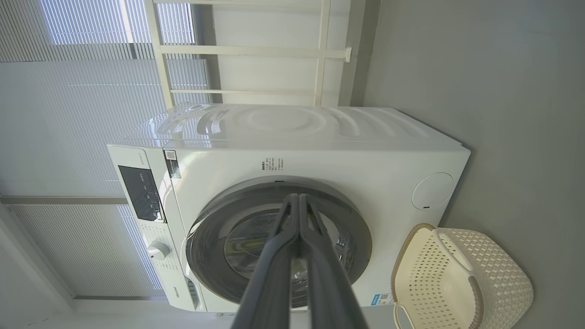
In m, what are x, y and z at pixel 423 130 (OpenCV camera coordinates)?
(0.337, -0.084, 0.580)

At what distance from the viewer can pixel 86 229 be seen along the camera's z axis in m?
1.73

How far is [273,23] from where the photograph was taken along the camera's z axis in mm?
1031

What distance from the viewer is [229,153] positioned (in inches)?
18.00

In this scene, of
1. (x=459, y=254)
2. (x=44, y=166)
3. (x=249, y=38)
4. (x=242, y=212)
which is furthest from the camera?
(x=44, y=166)

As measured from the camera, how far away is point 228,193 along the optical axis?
46.9 cm

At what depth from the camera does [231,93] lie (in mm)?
1173

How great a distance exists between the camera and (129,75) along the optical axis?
4.080 ft

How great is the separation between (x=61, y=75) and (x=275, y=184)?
62.15 inches

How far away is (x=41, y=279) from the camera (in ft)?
5.93

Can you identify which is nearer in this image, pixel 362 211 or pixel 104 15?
pixel 362 211

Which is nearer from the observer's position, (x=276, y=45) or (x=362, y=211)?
(x=362, y=211)

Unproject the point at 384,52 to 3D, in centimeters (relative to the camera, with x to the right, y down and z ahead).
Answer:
(37.8, -45.3, 92.7)

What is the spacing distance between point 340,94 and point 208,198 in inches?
36.28

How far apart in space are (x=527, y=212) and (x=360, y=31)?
2.851 feet

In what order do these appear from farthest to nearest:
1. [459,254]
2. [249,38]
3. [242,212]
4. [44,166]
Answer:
[44,166], [249,38], [242,212], [459,254]

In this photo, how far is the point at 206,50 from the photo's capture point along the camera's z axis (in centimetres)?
100.2

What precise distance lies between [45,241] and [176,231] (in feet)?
7.18

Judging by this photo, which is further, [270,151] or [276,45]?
[276,45]

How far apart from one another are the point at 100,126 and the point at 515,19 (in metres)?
1.86

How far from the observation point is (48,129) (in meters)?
1.34

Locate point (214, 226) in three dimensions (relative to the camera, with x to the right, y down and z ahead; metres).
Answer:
(-0.173, 0.143, 0.505)

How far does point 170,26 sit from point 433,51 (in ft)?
3.57
